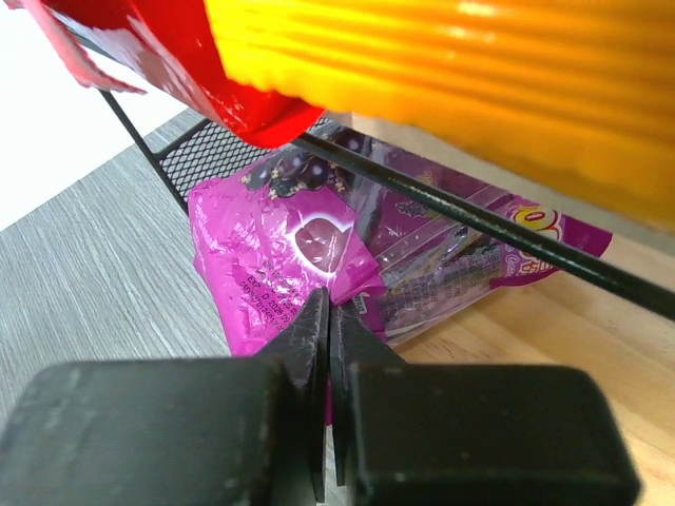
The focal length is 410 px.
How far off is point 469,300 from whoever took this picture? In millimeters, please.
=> about 160 mm
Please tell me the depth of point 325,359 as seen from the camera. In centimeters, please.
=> about 8.7 cm
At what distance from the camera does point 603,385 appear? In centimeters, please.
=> about 17.2 cm
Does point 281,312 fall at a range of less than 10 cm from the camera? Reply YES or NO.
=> NO
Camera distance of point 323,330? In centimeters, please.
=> about 10.3 cm
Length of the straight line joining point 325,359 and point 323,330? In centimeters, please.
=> about 1.6 cm
